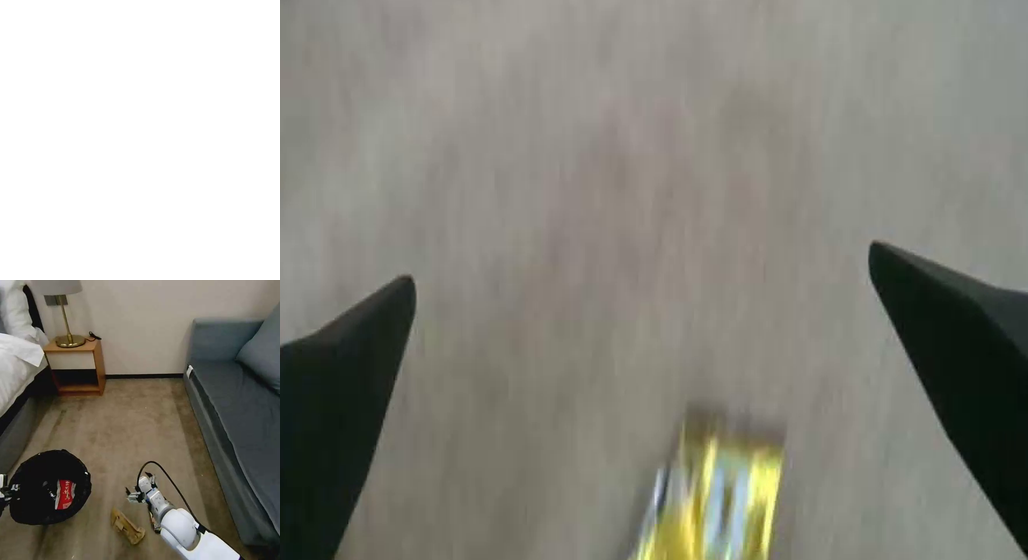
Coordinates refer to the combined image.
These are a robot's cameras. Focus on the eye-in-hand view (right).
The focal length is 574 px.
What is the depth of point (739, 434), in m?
0.321
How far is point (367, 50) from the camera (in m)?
0.393
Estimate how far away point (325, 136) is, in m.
0.360
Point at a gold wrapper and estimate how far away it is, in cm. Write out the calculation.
Location: (708, 521)
Opposite edges: (642, 519), (770, 540)
Size in pixels = √((770 - 642)² + (540 - 519)²) = 130 px
Actual size ≈ 6.4 cm
Depth = focal length × actual size / size in pixels = 574 × 6.4 / 130 = 28.3 cm
